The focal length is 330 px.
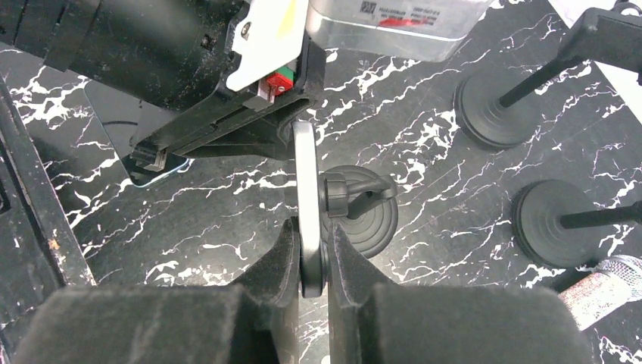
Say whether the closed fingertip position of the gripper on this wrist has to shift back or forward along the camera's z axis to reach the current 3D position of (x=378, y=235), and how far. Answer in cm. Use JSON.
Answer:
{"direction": "forward", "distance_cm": 22.6}

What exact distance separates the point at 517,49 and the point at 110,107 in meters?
0.540

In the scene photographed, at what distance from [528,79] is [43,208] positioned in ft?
1.849

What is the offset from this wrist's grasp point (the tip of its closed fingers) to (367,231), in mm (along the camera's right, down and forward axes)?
(54, 33, 226)

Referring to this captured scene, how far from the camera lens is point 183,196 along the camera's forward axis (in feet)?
1.236

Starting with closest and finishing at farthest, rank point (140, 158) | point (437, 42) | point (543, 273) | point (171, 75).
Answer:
point (437, 42) < point (171, 75) < point (140, 158) < point (543, 273)

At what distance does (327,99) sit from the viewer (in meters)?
0.416

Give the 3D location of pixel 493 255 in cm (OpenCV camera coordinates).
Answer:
(20.8, 8.5, 39.3)

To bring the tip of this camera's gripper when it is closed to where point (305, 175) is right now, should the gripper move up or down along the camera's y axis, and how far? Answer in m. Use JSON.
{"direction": "up", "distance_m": 0.024}

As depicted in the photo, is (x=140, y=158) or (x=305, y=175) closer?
(x=305, y=175)

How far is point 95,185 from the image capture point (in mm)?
371

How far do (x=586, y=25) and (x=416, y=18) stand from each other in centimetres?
25.6

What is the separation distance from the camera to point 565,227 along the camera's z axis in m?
0.384

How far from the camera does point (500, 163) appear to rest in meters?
0.419

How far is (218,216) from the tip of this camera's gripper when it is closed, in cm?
25.5

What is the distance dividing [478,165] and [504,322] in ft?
1.399

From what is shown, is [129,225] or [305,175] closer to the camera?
[305,175]

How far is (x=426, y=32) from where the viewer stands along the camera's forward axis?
0.078 meters

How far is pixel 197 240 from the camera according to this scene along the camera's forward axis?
1.208ft

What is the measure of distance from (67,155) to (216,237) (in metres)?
0.200

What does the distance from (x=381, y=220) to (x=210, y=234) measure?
19.7 cm

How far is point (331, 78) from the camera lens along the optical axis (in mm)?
423

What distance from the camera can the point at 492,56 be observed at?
45.0 cm

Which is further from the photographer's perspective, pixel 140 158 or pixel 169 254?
pixel 169 254

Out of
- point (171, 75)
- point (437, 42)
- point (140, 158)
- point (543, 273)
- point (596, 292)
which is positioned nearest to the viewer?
point (437, 42)

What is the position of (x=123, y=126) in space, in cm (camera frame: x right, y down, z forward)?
(-23.4, -7.0, 38.3)

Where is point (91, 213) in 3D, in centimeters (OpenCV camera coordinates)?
(-25.8, 3.1, 36.5)
